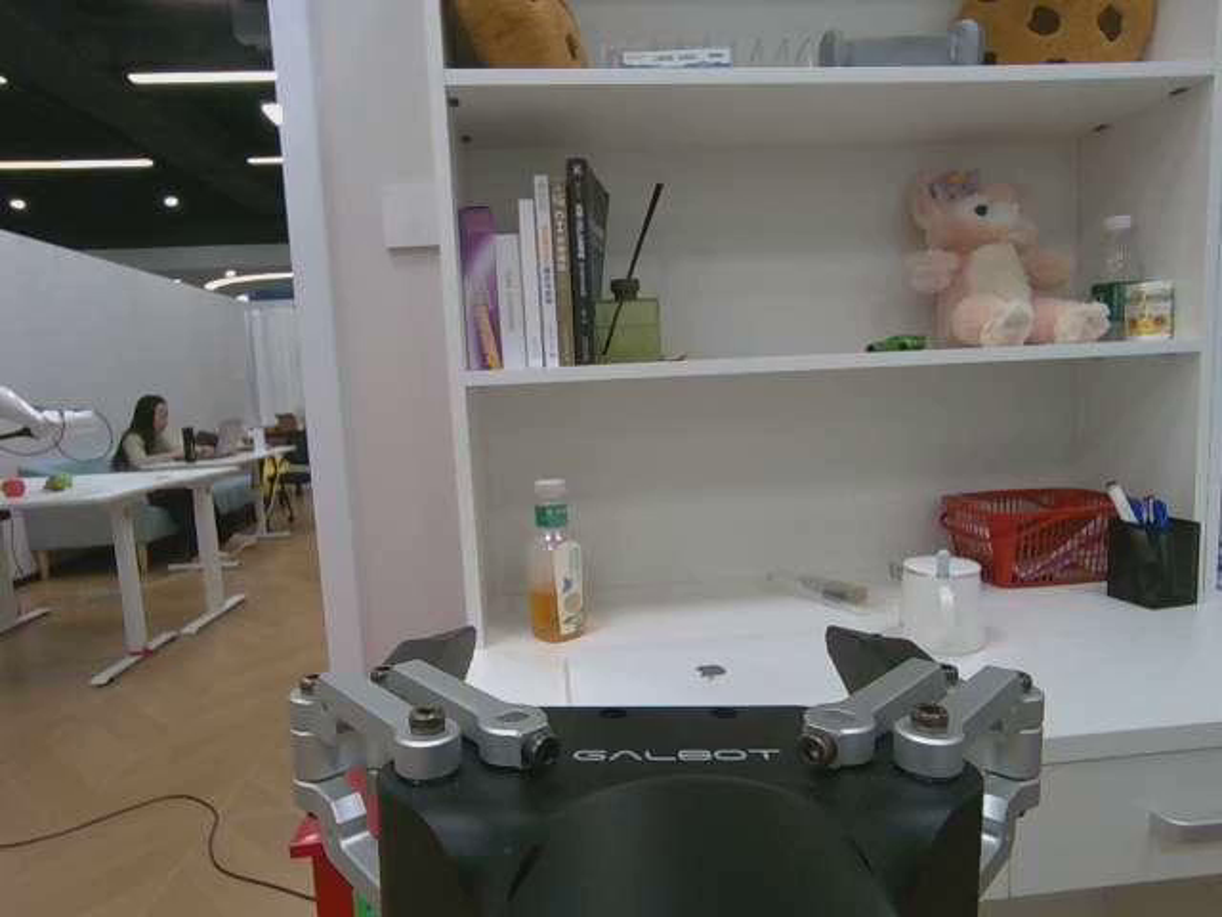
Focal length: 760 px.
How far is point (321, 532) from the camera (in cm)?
114.7
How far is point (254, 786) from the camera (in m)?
2.118
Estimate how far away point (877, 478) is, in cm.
122.5
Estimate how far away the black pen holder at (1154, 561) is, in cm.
99.4
